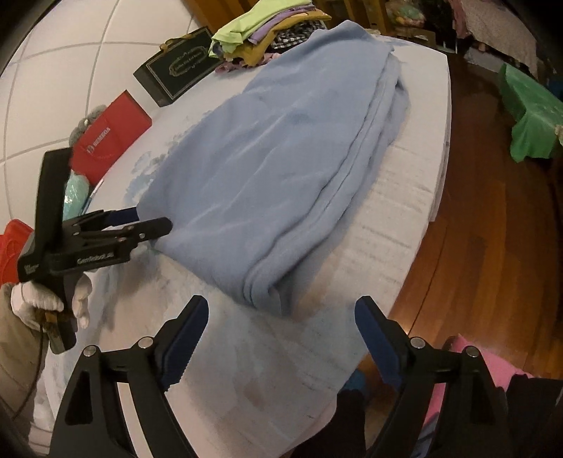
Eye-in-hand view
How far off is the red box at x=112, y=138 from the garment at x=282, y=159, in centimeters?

58.3

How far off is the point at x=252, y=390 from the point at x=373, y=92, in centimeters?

29.1

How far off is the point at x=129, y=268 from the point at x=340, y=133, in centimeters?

28.3

